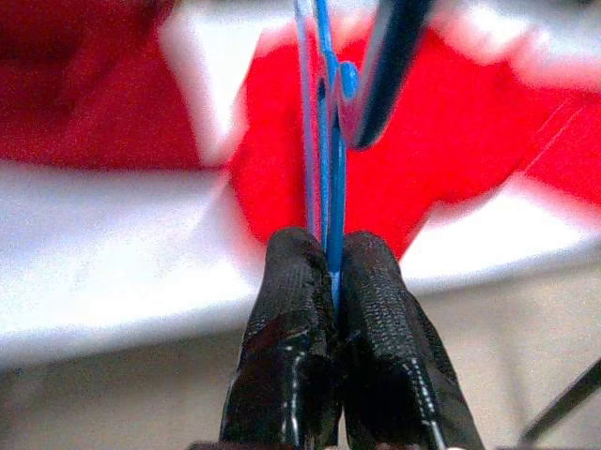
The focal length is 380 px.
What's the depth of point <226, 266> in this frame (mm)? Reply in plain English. The distance between the lens and point <226, 266> is 240 millimeters.
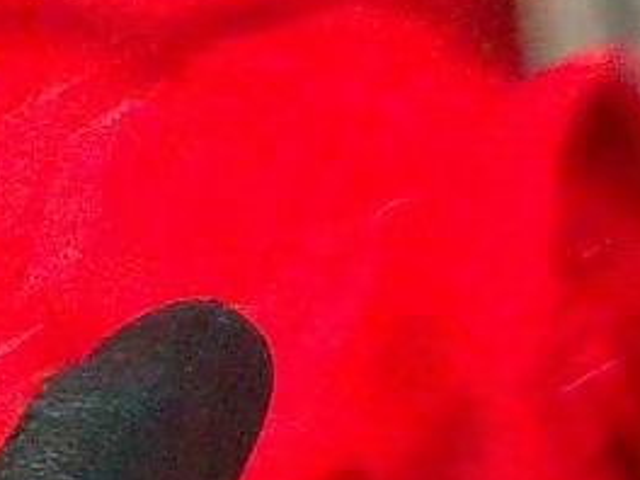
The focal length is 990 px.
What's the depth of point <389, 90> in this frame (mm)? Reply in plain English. The distance between the lens and point <389, 90> is 208 millimeters.
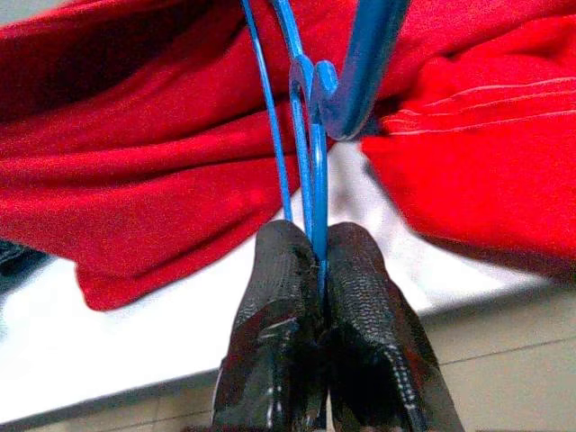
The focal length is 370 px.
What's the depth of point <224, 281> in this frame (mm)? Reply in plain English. The distance between the lens and point <224, 281> is 206 millimeters.
